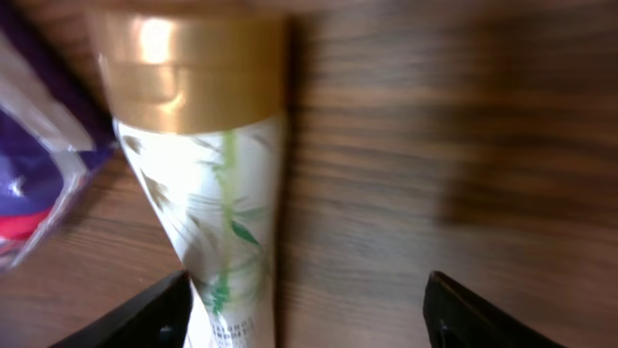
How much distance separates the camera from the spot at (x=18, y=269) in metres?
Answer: 0.266 m.
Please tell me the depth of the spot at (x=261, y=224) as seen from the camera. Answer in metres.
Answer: 0.112 m.
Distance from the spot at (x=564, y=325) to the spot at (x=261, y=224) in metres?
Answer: 0.112 m.
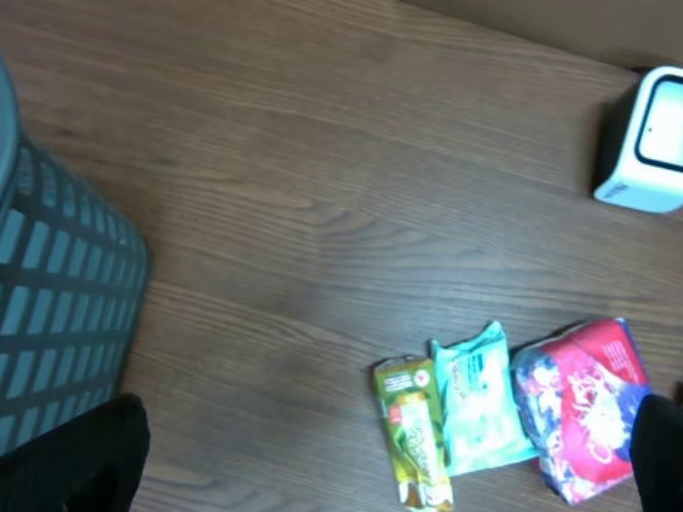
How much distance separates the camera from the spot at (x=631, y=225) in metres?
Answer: 0.476 m.
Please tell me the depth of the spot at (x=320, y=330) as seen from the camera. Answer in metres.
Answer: 0.465 m.
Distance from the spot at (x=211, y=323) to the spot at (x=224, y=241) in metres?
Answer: 0.083 m.
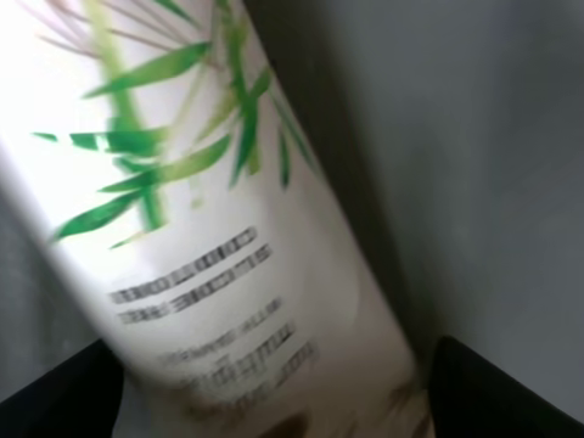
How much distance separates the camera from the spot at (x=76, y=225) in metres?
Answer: 0.061 m.
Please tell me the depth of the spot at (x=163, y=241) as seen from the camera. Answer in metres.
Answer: 0.062 m.
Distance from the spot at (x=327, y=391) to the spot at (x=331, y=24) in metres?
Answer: 0.080 m.
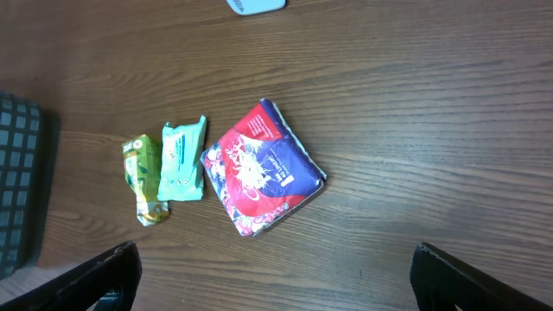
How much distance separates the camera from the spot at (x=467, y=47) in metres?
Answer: 0.322 m.
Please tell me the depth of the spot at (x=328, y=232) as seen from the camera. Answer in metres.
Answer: 0.355 m.
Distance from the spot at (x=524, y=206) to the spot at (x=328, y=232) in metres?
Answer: 0.205 m.
